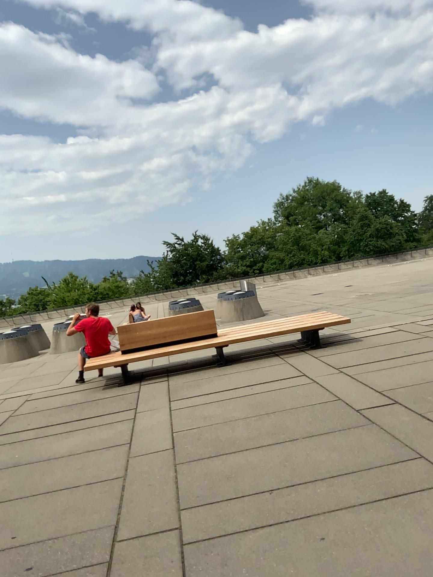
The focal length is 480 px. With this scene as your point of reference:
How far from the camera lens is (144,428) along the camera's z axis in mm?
4770

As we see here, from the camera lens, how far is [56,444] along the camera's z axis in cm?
468

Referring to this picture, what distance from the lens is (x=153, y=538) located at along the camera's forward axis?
279 centimetres

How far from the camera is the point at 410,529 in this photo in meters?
2.48

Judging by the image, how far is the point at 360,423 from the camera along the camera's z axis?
13.2 feet

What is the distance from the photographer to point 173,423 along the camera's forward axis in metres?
4.78

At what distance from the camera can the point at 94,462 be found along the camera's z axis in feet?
13.4

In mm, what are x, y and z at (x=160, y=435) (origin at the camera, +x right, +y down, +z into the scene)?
(-539, 1396, 4508)

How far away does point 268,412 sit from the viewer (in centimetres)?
468

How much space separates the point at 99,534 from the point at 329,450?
5.66 ft

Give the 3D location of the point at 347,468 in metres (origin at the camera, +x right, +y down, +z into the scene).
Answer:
(0.89, 1.24, 3.27)

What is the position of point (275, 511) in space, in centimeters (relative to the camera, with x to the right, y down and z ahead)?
(35, 135, 287)

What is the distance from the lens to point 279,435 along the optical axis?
405 centimetres

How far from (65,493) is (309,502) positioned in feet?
6.01
